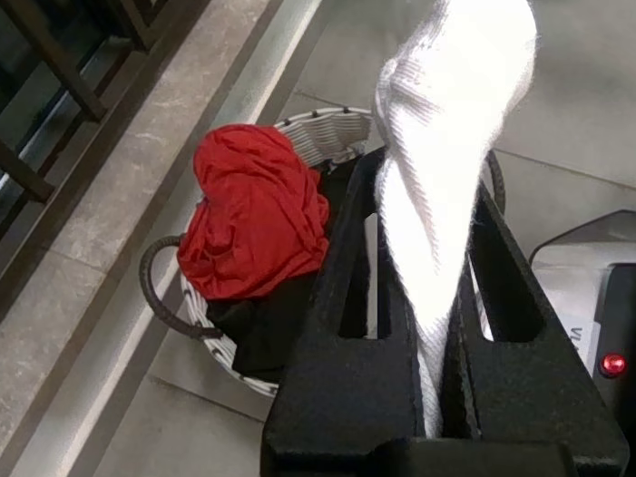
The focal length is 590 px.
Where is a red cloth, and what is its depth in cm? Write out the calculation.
Location: (253, 246)
Endpoints: (249, 296), (258, 126)
Span in the image = sqrt((258 - 249)**2 + (296 - 126)**2) = 170 px
Real span ~ 20.3 cm
Depth = focal length * real span / span in the image = 590 * 20.3 / 170 = 70.5 cm
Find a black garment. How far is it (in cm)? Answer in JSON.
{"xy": [261, 323], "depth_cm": 64.6}
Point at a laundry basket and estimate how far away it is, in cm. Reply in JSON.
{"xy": [326, 132], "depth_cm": 77.1}
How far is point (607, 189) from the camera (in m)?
1.066
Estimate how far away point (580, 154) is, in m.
1.101
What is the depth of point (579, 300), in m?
0.713
